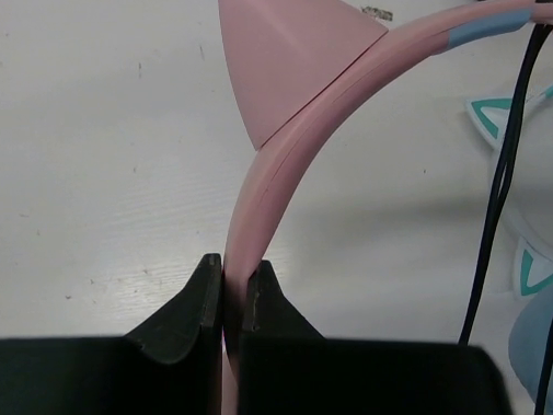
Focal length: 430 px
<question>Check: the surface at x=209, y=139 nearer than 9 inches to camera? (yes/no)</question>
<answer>No</answer>
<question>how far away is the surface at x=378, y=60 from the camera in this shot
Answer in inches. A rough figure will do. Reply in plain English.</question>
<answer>The distance between the lens and the surface at x=378, y=60 is 4 inches.</answer>
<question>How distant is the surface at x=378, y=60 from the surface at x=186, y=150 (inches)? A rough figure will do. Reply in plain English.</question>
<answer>Measured point to point, the surface at x=186, y=150 and the surface at x=378, y=60 are 12 inches apart.</answer>
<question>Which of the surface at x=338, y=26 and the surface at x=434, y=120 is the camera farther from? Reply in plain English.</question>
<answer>Comparing the surface at x=434, y=120 and the surface at x=338, y=26, the more distant object is the surface at x=434, y=120.</answer>
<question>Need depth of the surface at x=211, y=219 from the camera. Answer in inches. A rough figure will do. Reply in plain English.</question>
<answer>Along the camera's viewing axis, the surface at x=211, y=219 is 15 inches out.</answer>
